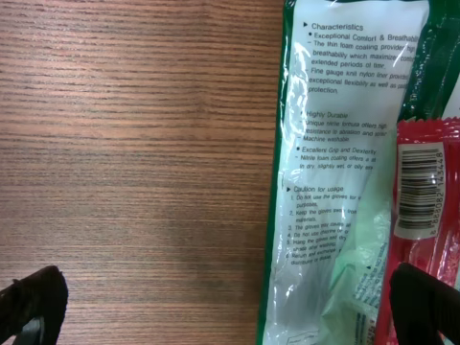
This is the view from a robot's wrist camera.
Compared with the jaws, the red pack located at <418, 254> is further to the right in the image.
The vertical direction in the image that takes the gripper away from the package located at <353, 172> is down.
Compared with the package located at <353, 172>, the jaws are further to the left in the image.
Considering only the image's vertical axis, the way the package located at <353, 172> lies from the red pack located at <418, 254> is up.
